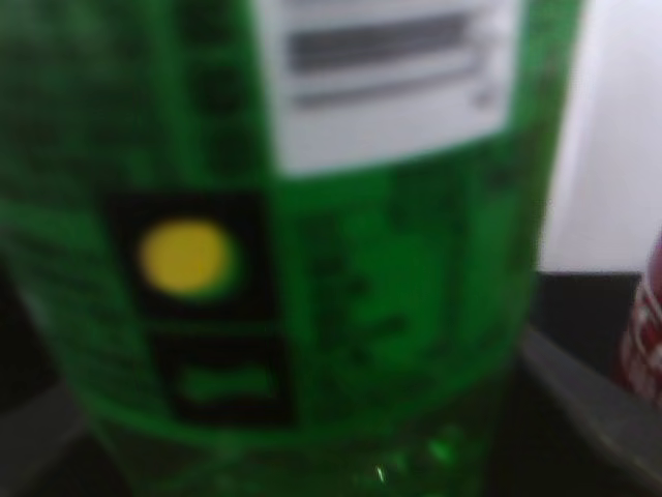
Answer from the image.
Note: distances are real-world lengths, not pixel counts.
Distance (the spot at x=582, y=334, the spot at x=596, y=312):
1.6 centimetres
the spot at x=582, y=334 depth (from camera):
20.7 centimetres
the spot at x=606, y=303 camera distance:
22.0 centimetres
depth of the spot at x=596, y=312:
21.7 centimetres
distance camera to the spot at x=607, y=330:
20.8 centimetres
line length the spot at x=607, y=330 to the spot at x=606, y=303:
1.6 centimetres
